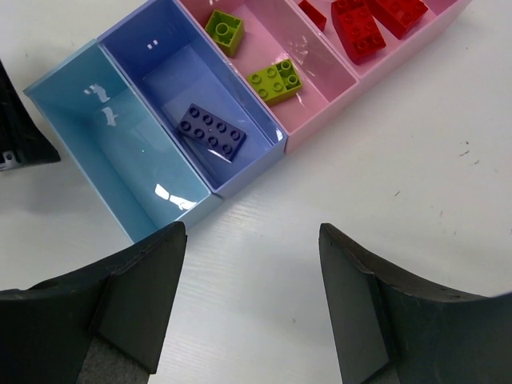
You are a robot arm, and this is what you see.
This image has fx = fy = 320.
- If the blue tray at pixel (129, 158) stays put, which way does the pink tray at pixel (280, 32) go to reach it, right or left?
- Left
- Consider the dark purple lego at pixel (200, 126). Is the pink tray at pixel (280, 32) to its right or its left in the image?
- Right
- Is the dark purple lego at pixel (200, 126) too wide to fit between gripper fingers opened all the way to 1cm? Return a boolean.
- True
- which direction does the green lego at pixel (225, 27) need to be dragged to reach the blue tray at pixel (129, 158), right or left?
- Left
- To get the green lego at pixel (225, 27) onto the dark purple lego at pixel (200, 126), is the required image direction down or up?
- Down
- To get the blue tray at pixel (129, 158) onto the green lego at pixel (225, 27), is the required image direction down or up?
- Up
